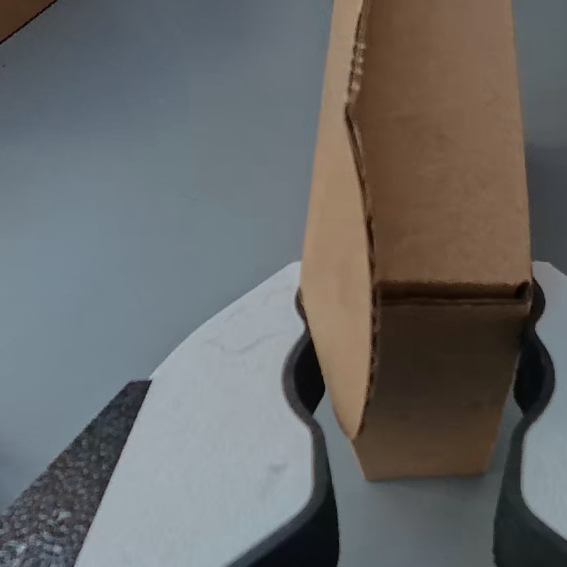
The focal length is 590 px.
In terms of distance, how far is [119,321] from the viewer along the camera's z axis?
0.240 meters

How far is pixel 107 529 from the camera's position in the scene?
2.90 inches

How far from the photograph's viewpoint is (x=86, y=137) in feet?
0.999

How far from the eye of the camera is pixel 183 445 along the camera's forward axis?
0.275 feet

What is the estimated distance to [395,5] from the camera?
14.0 centimetres
